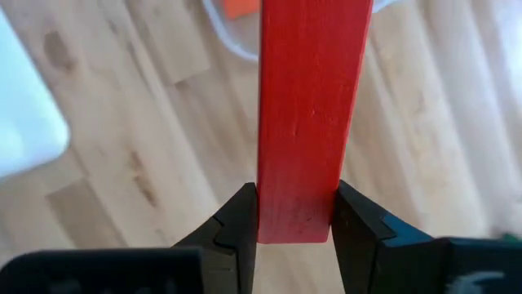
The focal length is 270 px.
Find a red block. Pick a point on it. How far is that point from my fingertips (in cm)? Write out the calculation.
Where the fingertips would meet: at (291, 193), depth ≈ 10.9 cm
Red block: at (314, 31), depth ≈ 6.9 cm
Ahead = object depth - fingertip depth = 6.9 - 10.9 = -4.0 cm
Right of the fingertips ≈ 0.2 cm
Down from the fingertips ≈ -4.9 cm
Distance = sqrt(ahead^2 + right^2 + down^2) = sqrt((-4.0)^2 + 0.2^2 + (-4.9)^2) = 6.3 cm
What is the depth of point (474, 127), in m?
0.243
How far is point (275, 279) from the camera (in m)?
0.251
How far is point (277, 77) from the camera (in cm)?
7.4
